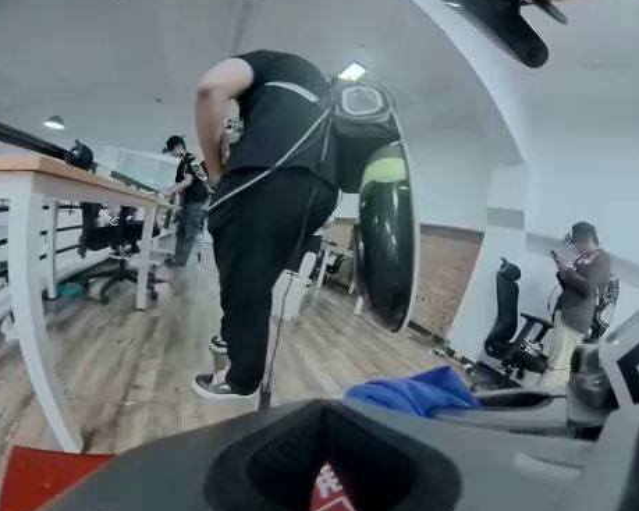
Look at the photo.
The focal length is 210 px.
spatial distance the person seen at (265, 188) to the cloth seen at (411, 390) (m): 0.5
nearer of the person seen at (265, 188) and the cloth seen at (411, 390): cloth
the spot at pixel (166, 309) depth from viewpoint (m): 1.3
